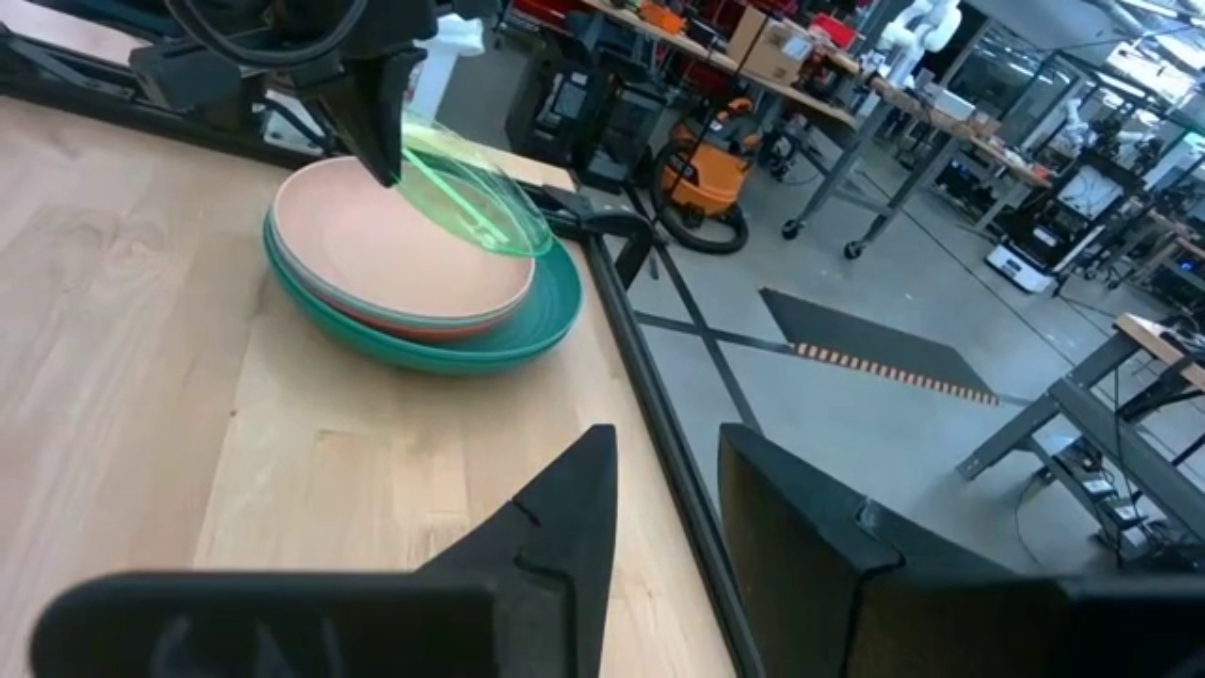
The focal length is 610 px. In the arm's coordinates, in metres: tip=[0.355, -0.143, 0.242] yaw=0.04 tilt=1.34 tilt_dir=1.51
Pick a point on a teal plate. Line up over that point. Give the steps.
Teal plate: pixel (509, 330)
Going straight down, the gripper lands: below the picture
Offset right in the picture ≈ -0.002 m
Offset up in the picture ≈ 0.318 m
Picture right, in the arm's axes = (cos(yaw), sin(yaw)) = (cos(0.04), sin(0.04)) = (0.999, 0.040)
Picture up, in the arm's axes = (-sin(yaw), cos(yaw)) = (-0.040, 0.999)
Move = offset right × picture right + offset up × picture up = -0.002 × (0.999, 0.040) + 0.318 × (-0.040, 0.999) = (-0.015, 0.318) m
New position = tip + move = (0.355, -0.143) + (-0.015, 0.318) = (0.340, 0.175) m
Distance to move = √((-0.015)² + 0.318²) = 0.318 m
Already lined up (within 0.02 m)? 0.318 ≥ 0.02, so no
